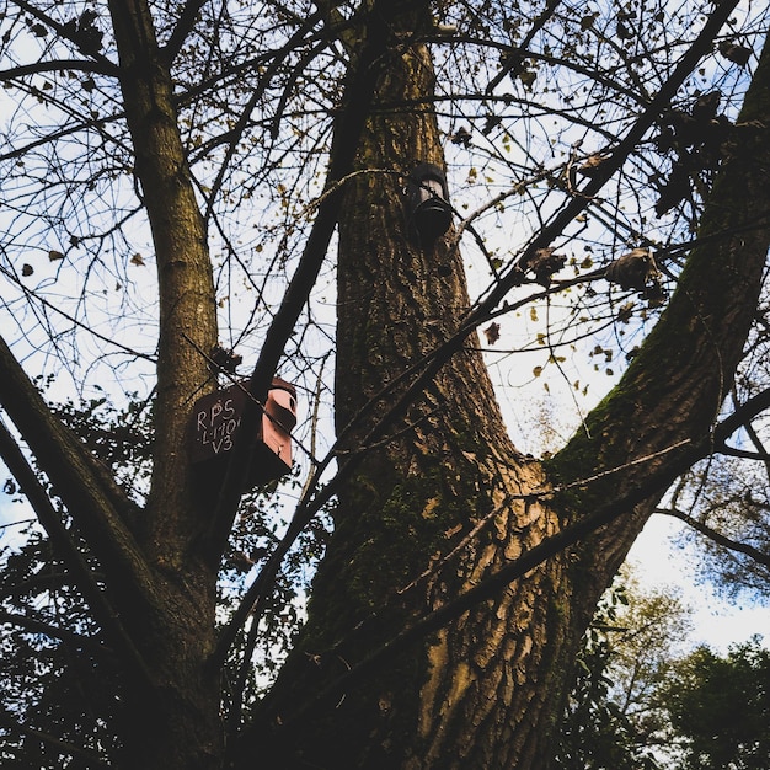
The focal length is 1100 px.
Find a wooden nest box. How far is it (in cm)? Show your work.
Position in the image: (226, 424)
Endpoints: (188, 447), (295, 420)
Apparent size = √((295 - 188)² + (447 - 420)²) = 110 px
Physical size ≈ 27.0 cm
Distance = focal length × physical size / apparent size = 1100 × 27.0 / 110 = 270.0 cm
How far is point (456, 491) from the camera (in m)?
2.57
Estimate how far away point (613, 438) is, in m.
2.63
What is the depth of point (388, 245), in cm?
303.9
